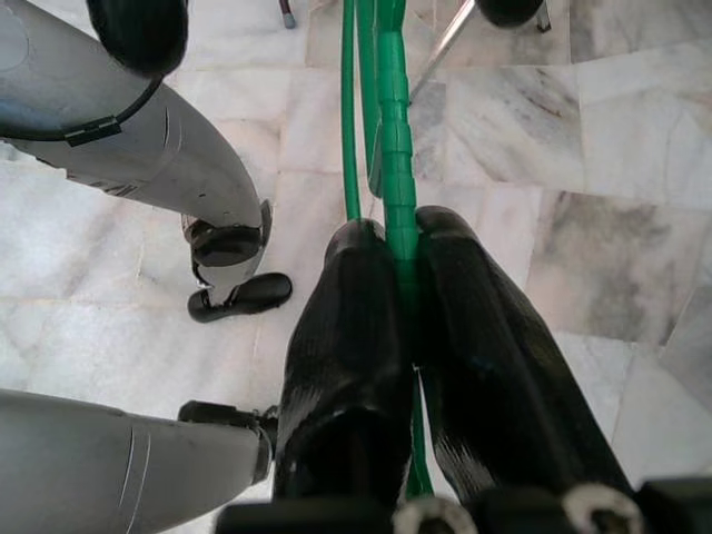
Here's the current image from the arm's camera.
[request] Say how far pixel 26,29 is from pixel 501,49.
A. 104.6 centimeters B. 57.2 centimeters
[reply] A
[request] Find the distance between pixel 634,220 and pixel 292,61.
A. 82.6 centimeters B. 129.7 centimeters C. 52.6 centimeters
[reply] A
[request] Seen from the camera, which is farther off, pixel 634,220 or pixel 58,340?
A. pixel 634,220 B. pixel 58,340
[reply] A
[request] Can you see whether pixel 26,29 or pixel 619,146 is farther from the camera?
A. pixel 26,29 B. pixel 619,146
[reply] B
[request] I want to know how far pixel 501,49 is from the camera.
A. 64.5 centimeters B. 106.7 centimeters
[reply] B
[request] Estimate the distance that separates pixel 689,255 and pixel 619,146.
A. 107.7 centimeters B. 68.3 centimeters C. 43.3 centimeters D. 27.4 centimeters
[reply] D
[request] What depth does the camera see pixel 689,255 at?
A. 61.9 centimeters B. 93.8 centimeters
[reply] B
